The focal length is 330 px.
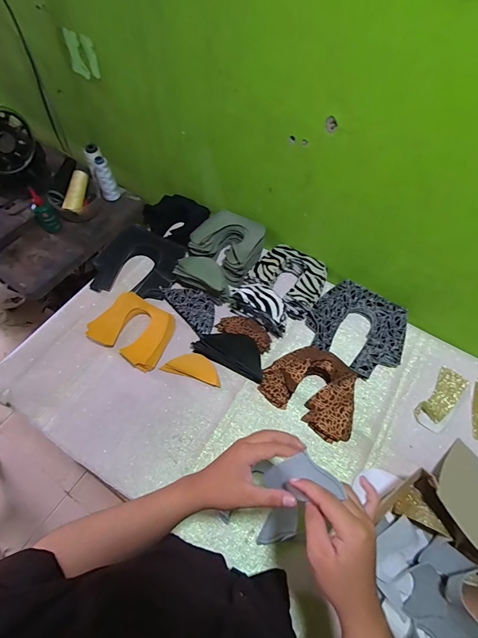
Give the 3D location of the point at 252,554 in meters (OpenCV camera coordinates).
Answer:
(0.021, 0.371, 0.521)

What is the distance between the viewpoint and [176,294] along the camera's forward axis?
731 millimetres

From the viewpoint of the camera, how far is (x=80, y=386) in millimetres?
655

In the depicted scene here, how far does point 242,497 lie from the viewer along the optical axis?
0.365 meters

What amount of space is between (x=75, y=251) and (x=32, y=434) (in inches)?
33.27

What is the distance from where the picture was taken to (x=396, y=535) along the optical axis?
1.663 feet

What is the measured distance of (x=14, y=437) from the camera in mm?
1311

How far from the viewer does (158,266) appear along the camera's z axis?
0.774 m

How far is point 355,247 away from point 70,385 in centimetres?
64.2

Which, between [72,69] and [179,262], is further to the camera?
[72,69]

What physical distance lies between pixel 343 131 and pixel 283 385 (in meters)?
0.442

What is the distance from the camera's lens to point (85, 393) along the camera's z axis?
2.125 feet

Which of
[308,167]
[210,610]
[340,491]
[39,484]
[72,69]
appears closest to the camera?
[210,610]

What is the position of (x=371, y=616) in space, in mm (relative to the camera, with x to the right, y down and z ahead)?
(121, 271, 301)

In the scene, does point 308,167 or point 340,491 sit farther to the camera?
point 308,167

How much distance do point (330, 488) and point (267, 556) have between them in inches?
11.02

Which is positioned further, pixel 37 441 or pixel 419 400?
pixel 37 441

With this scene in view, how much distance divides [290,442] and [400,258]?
0.428m

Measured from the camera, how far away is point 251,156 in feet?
2.153

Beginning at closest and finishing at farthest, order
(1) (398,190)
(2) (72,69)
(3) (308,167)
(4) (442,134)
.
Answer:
(4) (442,134)
(1) (398,190)
(3) (308,167)
(2) (72,69)

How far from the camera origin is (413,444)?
0.610 meters

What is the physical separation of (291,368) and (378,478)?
0.788ft

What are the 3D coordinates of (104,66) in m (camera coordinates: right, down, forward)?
(-0.296, -0.556, 0.727)
